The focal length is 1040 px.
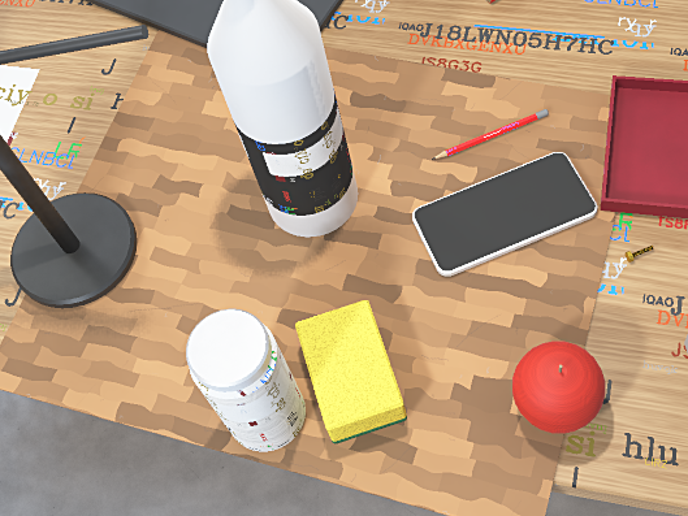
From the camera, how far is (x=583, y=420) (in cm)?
82.0

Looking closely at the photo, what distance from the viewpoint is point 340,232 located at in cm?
98.2

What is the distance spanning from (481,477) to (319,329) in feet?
0.602

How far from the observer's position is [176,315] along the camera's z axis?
96.4cm

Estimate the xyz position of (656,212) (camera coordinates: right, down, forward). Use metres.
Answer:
(0.283, -0.041, 0.939)

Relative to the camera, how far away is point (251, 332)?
775 millimetres

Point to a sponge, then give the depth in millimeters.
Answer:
(350, 372), 871 millimeters

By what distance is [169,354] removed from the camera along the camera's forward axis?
94.6cm

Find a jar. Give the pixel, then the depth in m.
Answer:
(246,378), 0.760 m

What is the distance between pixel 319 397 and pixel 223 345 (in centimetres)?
12.5

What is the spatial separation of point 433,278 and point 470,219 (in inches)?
2.63

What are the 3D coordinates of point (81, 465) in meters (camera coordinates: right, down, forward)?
(-0.401, 0.318, 1.602)

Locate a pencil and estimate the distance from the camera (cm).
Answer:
(493, 134), 100.3 cm

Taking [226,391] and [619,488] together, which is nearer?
[226,391]

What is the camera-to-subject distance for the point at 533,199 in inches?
37.81

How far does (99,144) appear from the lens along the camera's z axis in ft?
3.523

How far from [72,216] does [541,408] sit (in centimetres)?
49.0

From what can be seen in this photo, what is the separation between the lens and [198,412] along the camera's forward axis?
0.915 metres
